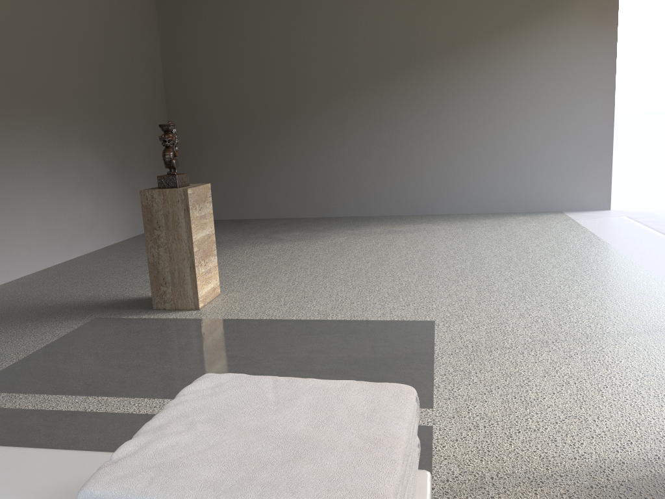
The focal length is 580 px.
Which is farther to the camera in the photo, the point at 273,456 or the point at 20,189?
the point at 20,189

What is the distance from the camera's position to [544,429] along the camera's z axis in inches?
72.1

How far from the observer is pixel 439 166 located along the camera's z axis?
634 centimetres

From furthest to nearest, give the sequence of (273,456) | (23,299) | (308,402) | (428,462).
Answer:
(23,299) → (428,462) → (308,402) → (273,456)

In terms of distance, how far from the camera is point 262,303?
338cm

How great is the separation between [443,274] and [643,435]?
2095mm

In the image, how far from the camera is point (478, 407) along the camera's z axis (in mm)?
2001

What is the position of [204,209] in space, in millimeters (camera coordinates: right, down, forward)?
(-752, -202, 3396)

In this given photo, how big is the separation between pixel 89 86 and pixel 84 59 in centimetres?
24

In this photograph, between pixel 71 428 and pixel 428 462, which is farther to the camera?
pixel 71 428

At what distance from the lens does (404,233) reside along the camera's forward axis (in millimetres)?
5375

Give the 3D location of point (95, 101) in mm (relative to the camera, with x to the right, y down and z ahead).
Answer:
(-2209, -1331, 5374)

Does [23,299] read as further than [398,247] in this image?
No

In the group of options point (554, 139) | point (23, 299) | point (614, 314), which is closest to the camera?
point (614, 314)

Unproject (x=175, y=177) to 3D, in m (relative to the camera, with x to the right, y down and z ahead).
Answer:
(-0.88, -0.37, 3.24)

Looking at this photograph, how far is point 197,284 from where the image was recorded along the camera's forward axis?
10.8 ft

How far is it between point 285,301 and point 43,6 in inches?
131

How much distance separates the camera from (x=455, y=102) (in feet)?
20.3

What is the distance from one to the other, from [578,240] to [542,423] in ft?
10.4

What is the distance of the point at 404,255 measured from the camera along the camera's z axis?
4.44 metres

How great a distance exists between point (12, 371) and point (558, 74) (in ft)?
18.3

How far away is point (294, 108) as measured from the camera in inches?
256

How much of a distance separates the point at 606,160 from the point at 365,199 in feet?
8.44
